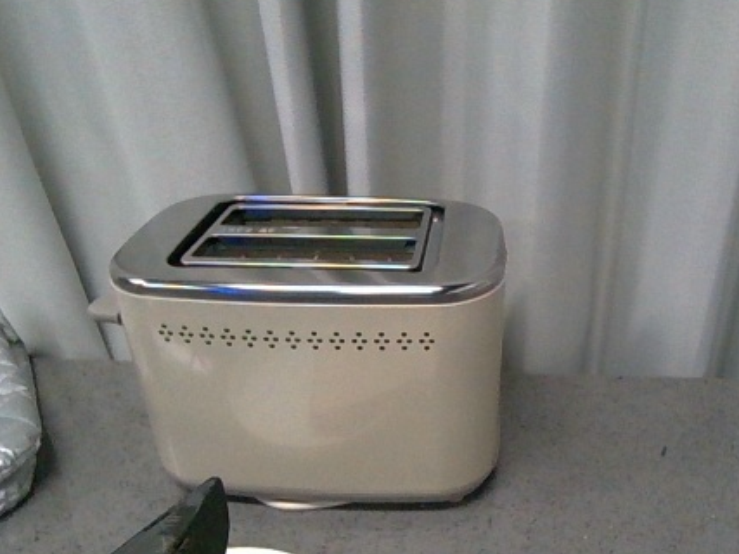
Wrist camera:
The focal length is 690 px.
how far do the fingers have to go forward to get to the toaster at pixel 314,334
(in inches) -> About 11.1 in.
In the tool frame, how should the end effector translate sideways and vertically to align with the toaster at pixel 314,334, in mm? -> Left: 84 mm, then down: 132 mm.
